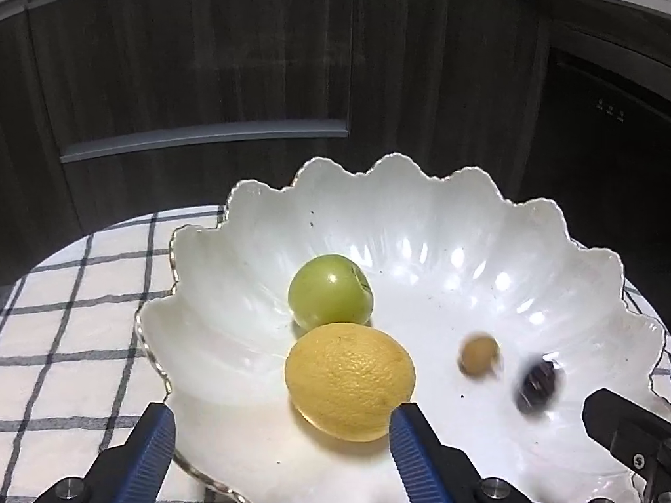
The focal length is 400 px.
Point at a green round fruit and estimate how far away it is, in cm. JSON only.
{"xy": [330, 290], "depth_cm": 21.5}
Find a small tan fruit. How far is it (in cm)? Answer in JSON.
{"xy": [478, 355], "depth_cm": 20.5}
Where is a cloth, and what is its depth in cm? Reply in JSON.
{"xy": [57, 353], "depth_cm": 24.6}
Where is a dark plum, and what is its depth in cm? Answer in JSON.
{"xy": [538, 383], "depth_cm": 19.4}
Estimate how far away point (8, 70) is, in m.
0.55
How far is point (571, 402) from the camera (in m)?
0.19
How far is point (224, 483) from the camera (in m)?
0.13
